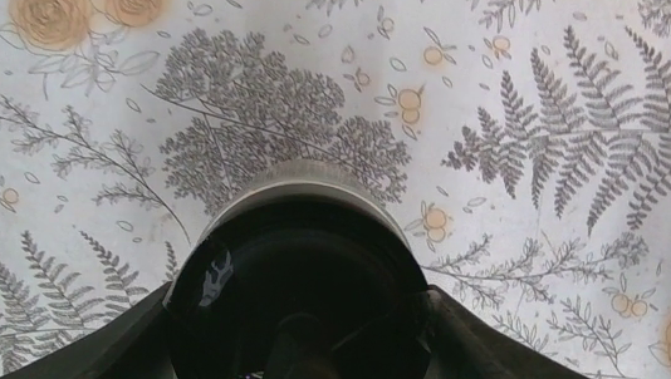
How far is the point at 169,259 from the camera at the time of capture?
0.26 metres

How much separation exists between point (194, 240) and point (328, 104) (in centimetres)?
9.4

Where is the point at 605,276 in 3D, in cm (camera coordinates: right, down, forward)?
(13.6, 4.4, 27.6)

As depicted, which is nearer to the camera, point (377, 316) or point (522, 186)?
point (377, 316)

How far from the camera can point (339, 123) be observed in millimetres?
267

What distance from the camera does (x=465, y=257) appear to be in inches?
10.71

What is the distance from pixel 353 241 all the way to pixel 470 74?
0.18m

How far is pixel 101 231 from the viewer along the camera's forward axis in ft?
0.86

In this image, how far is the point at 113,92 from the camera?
0.857ft

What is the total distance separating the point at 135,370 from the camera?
97mm

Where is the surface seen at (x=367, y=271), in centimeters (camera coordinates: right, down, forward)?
(0.7, 1.8, 11.8)

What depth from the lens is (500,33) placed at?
0.27m

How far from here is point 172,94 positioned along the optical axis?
263 mm

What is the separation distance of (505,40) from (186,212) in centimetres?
17.7

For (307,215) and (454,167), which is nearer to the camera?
(307,215)

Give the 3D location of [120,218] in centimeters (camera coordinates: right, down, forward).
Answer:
(-10.7, 1.5, 26.3)

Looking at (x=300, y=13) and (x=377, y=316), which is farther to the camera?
(x=300, y=13)

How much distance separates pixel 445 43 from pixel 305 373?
216 mm

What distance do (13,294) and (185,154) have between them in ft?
0.37

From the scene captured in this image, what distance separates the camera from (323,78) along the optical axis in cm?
26.6

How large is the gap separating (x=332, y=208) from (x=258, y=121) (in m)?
0.15
